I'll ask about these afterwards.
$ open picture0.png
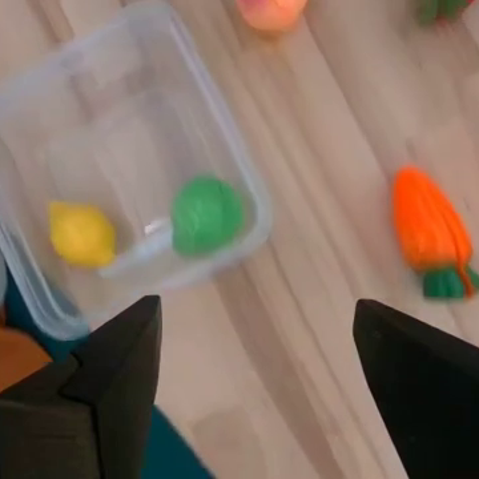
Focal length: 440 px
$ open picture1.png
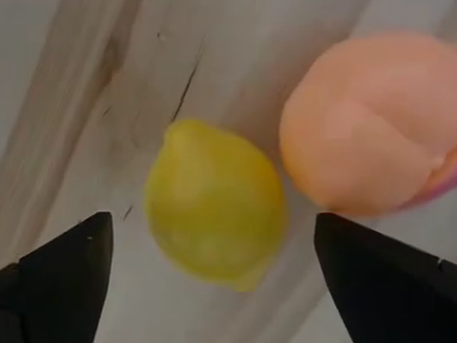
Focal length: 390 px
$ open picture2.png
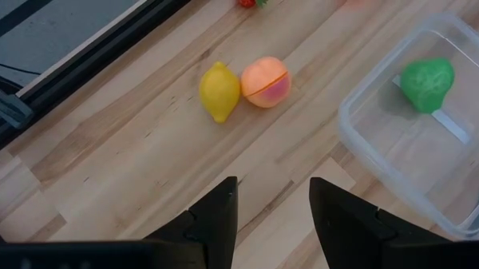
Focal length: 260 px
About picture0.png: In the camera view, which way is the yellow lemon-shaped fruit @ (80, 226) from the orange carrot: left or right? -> Left
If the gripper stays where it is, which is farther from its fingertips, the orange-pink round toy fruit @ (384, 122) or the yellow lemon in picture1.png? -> The orange-pink round toy fruit
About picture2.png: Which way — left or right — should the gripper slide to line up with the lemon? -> Left
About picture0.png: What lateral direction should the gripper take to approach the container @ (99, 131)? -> Left
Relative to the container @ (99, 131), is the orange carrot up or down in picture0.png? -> Down
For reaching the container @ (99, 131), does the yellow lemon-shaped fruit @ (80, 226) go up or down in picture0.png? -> Up
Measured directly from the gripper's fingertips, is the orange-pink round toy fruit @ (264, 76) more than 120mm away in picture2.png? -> Yep
